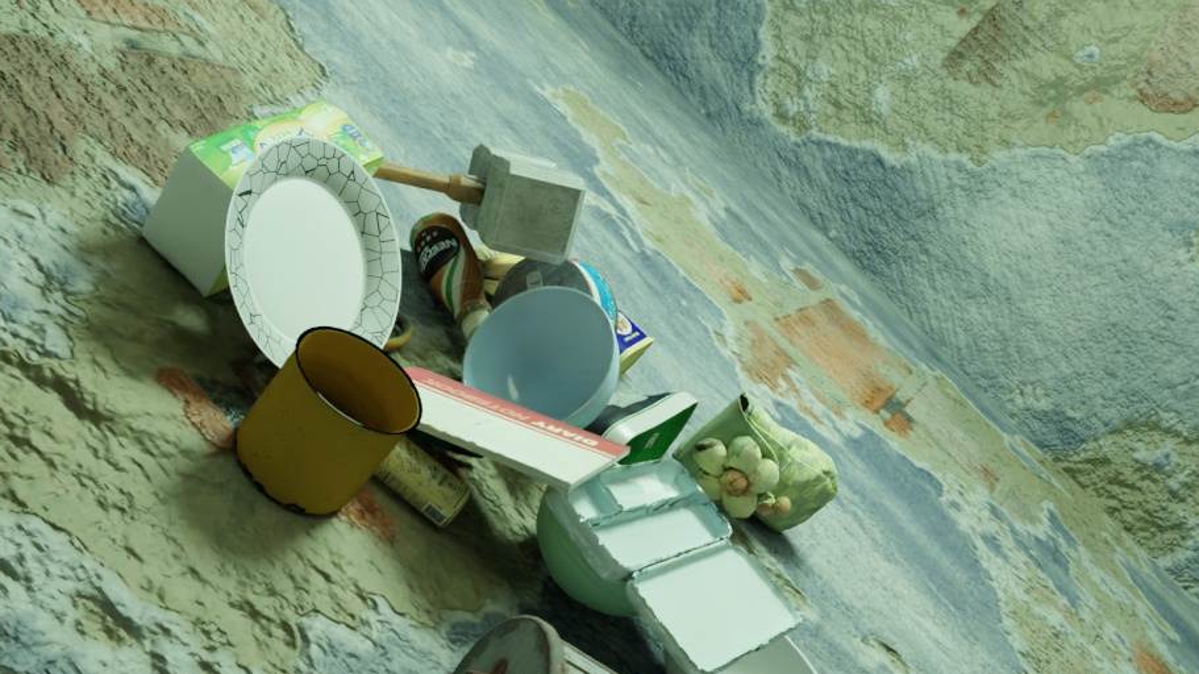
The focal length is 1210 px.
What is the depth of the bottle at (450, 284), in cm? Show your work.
Edges: (421, 217), (477, 328)
Physical span ≈ 12.5 cm
Span in the image = √((477 - 421)² + (328 - 217)²) = 124 px
Distance from the camera = focal length · physical span / span in the image = 1210 · 12.5 / 124 = 122.0 cm
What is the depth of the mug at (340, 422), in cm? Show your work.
Edges: (384, 352), (264, 494)
Physical span ≈ 13.2 cm
Span in the image = √((384 - 264)² + (494 - 352)²) = 186 px
Distance from the camera = focal length · physical span / span in the image = 1210 · 13.2 / 186 = 85.9 cm
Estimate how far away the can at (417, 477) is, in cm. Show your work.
Edges: (388, 454), (460, 511)
Physical span ≈ 7.1 cm
Span in the image = √((460 - 388)² + (511 - 454)²) = 92 px
Distance from the camera = focal length · physical span / span in the image = 1210 · 7.1 / 92 = 93.4 cm
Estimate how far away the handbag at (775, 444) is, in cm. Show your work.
Edges: (704, 424), (821, 508)
Physical span ≈ 15.7 cm
Span in the image = √((821 - 704)² + (508 - 424)²) = 144 px
Distance from the camera = focal length · physical span / span in the image = 1210 · 15.7 / 144 = 131.9 cm
